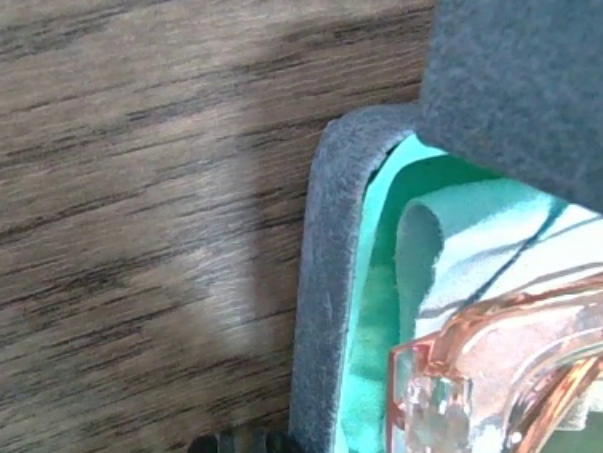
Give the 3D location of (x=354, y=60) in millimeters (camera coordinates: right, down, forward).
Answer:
(7, -22, 83)

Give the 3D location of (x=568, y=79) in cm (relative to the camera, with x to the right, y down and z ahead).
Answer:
(1.7, -0.9, 4.1)

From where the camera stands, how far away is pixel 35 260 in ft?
0.25

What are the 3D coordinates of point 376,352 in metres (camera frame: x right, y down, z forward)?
(0.010, 0.018, 0.089)

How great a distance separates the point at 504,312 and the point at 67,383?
2.30 inches

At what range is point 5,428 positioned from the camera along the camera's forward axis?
0.08 m

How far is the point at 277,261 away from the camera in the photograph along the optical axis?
3.47 inches

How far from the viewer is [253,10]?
0.08m

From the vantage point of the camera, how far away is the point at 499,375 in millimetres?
84

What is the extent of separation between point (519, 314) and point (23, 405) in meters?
0.07

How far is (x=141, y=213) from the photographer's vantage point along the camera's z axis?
0.258 ft

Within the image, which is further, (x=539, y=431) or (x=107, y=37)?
(x=539, y=431)

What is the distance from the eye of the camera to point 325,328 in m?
0.08

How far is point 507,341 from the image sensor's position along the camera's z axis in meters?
0.08

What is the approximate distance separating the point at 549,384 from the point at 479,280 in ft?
0.07

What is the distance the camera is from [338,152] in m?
0.08

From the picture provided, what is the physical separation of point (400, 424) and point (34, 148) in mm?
60

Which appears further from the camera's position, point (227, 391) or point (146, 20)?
point (227, 391)

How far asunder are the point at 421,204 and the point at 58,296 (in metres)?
0.05

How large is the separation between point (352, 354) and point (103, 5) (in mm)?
55
